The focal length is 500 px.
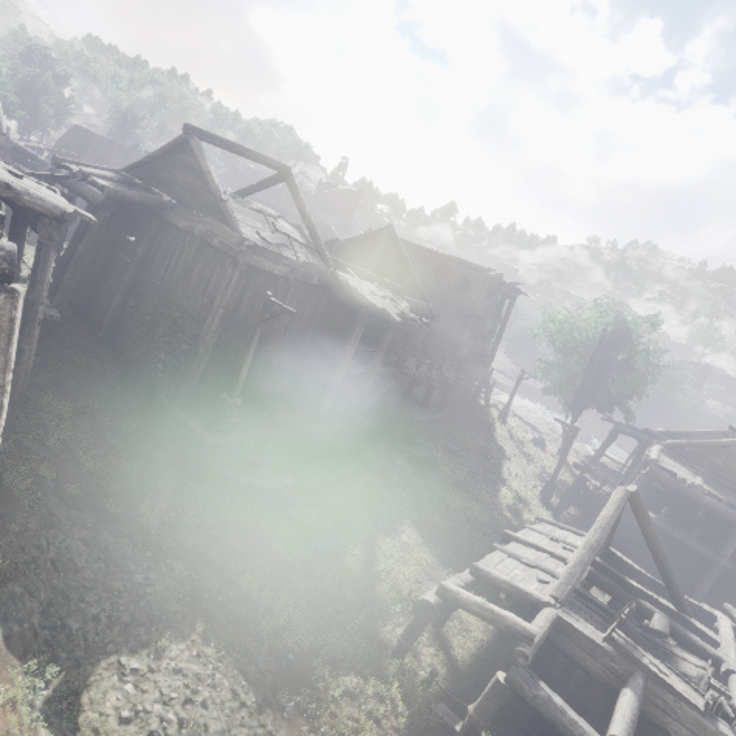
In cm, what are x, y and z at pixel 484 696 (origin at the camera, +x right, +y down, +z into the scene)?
(268, 754, 1238)

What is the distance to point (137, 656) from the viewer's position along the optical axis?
10.2 meters

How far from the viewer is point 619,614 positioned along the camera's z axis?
14515 millimetres

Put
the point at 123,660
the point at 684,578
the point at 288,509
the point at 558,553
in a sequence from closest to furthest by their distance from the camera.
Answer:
the point at 123,660 → the point at 288,509 → the point at 558,553 → the point at 684,578

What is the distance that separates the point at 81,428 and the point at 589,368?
3637 centimetres

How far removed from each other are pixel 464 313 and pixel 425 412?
7.67 meters

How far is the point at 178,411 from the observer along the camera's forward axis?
642 inches

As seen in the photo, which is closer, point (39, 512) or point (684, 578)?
point (39, 512)

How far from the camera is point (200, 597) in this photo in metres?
12.1

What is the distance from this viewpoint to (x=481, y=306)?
105ft

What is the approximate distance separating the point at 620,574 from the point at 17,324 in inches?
792

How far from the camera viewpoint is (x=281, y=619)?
12.4 metres

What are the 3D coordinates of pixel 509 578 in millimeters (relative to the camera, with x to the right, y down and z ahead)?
(4039, 5969, 15029)

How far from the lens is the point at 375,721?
11851 mm

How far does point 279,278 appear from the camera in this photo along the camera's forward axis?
17811 millimetres

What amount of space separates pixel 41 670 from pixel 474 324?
2742 cm

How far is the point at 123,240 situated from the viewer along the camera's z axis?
19.0 metres

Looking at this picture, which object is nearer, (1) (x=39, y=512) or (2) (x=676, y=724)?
(1) (x=39, y=512)

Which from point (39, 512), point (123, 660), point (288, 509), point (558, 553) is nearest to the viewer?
point (123, 660)

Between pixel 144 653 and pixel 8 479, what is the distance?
4.46 meters

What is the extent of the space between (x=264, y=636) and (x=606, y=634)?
336 inches

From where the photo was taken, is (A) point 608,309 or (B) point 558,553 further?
(A) point 608,309

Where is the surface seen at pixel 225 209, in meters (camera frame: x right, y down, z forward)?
(-4.89, -5.46, 16.42)
